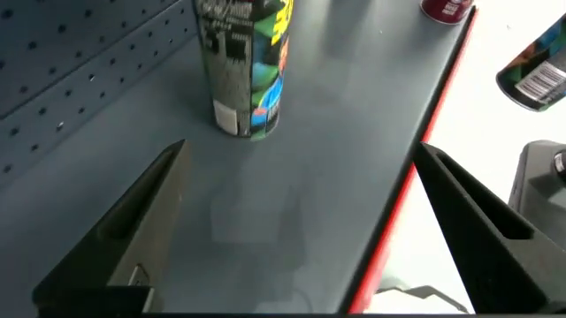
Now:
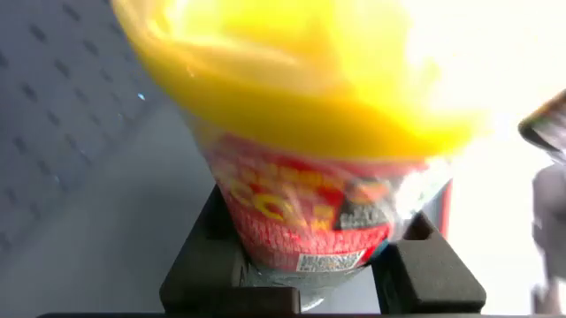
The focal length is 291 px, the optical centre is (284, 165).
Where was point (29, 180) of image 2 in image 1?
[106, 72]
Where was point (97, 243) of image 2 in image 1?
[147, 127]
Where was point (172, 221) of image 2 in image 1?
[202, 120]
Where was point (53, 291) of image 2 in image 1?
[116, 151]
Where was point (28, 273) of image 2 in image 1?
[100, 138]
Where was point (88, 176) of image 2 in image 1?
[144, 82]
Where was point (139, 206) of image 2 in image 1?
[179, 107]
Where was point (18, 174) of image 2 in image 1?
[100, 65]
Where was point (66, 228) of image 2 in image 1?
[126, 114]
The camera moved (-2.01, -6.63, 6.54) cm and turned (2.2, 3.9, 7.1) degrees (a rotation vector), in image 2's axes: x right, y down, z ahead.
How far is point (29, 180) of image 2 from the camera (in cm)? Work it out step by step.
In image 1: (106, 72)
Lens distortion: small
Without the rotation = (106, 72) rotated by (-2.2, -3.9, -7.1) degrees = (70, 105)
Disparity in y = 105 - 180 = -75 px
Pixels from centre = 105 - 165 = -60 px
Depth = (focal length * move down - pixels from centre * move ahead) / disparity = (291 * (-6.63) - (-60) * 6.54) / (-75) = (-1929.33 - (-392.4)) / (-75) = -1536.93 / (-75) = 20.5 cm
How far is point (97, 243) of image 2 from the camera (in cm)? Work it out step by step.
In image 1: (147, 127)
Lens distortion: small
Without the rotation = (147, 127) rotated by (-2.2, -3.9, -7.1) degrees = (119, 156)
Disparity in y = 156 - 243 = -87 px
Pixels from centre = 156 - 165 = -9 px
Depth = (focal length * move down - pixels from centre * move ahead) / disparity = (291 * (-6.63) - (-9) * 6.54) / (-87) = (-1929.33 - (-58.86)) / (-87) = -1870.47 / (-87) = 21.5 cm
